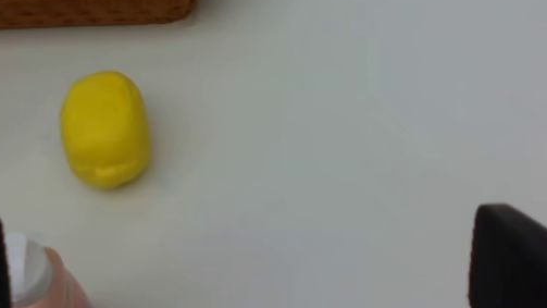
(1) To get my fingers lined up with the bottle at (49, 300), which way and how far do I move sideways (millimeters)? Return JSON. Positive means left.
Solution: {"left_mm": 75}
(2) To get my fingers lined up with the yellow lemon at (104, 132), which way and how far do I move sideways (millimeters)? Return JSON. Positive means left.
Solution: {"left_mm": 65}
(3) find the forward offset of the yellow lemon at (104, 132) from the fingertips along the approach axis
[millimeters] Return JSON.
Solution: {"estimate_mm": 266}
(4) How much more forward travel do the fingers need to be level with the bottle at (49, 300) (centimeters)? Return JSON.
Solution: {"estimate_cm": 14.2}
